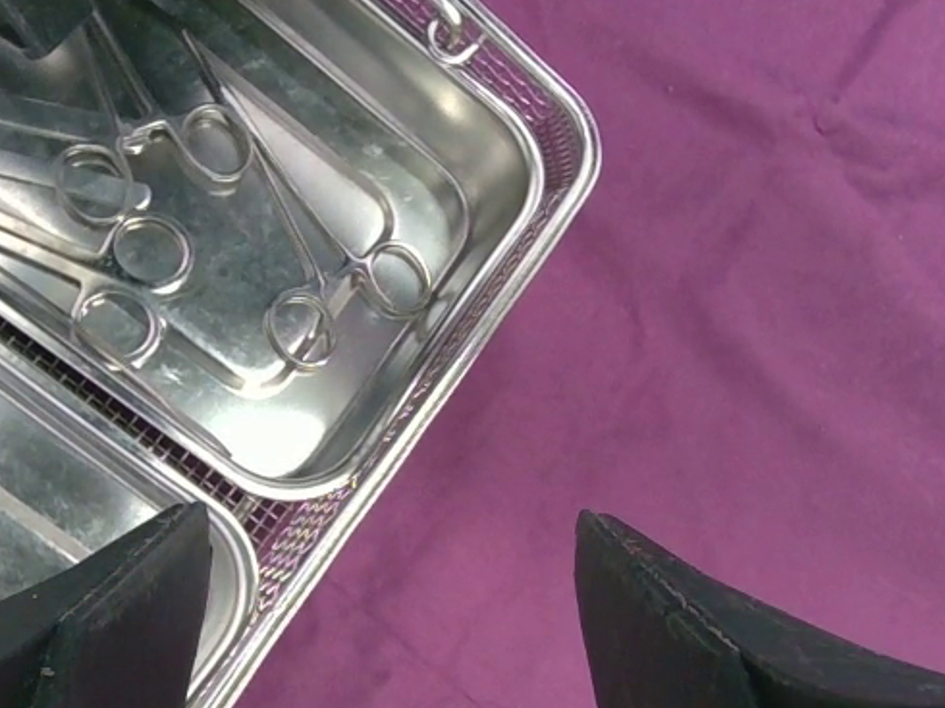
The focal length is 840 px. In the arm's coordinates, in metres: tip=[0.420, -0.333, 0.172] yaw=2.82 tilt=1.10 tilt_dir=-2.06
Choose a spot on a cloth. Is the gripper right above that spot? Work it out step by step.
Cloth: at (849, 361)
Going straight down, the gripper lands at: (293, 551)
Offset right in the image: about 0.273 m
Offset up in the image: about 0.094 m
Image right, in the arm's axes = (cos(yaw), sin(yaw)) = (cos(2.82), sin(2.82)) = (-0.949, 0.316)
Image up, in the arm's axes = (-sin(yaw), cos(yaw)) = (-0.316, -0.949)
Move = offset right * image right + offset up * image up = 0.273 * (-0.949, 0.316) + 0.094 * (-0.316, -0.949) = (-0.289, -0.003) m
New position = tip + move = (0.420, -0.333) + (-0.289, -0.003) = (0.131, -0.336) m
Length of the move = sqrt((-0.289)^2 + (-0.003)^2) = 0.289 m
Lined up (within 0.02 m)? 0.289 >= 0.02, so no
